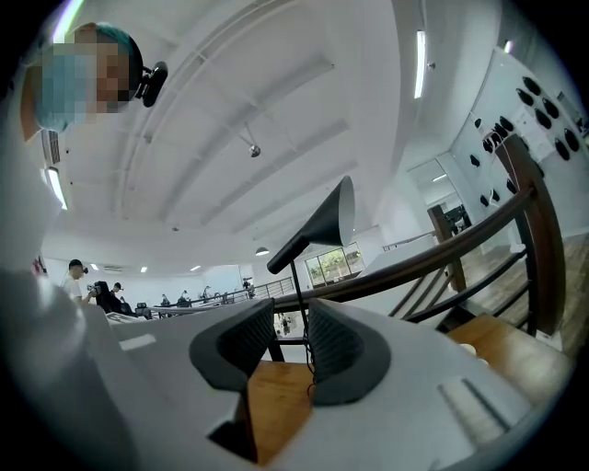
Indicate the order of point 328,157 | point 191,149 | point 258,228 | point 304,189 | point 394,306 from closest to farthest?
point 394,306
point 191,149
point 328,157
point 304,189
point 258,228

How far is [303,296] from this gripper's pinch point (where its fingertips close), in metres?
0.58

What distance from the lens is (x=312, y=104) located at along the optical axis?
225.0 centimetres

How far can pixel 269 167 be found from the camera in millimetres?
3665

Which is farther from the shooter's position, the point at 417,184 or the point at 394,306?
the point at 417,184

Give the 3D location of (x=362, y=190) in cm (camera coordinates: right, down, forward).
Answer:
(303.0, -176.6, 547.2)

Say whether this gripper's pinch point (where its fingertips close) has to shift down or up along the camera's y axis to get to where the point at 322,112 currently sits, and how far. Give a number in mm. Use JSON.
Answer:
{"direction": "up", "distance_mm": 2679}

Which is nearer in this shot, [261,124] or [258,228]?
[261,124]

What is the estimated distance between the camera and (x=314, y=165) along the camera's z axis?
3.99m

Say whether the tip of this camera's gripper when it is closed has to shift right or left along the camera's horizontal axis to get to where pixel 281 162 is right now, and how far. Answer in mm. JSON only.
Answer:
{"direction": "left", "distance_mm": 271}

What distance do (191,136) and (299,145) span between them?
2.49m

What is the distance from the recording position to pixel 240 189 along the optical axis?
13.420 ft

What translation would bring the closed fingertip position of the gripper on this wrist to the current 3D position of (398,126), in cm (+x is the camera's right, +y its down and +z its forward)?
(133.2, -136.7, 112.4)

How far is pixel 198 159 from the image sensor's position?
2.64m

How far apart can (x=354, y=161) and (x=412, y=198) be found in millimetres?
2429

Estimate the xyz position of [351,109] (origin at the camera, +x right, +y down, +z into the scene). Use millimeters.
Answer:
(1260, -2577, 2248)

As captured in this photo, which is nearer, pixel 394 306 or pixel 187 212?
pixel 394 306

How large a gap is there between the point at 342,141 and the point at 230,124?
2.86 m

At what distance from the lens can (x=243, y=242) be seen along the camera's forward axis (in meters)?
6.48

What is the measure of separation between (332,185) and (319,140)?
206.8 centimetres

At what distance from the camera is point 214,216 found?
483.6 centimetres

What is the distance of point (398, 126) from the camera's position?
4.034ft

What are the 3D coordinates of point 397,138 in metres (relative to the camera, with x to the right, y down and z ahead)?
(1.454, -1.289, 1.430)

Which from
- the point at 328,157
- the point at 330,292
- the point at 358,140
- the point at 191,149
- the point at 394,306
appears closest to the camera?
the point at 330,292

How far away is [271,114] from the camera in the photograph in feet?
7.34

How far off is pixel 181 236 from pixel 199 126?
13.930 ft

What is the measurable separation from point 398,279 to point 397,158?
242.9 centimetres
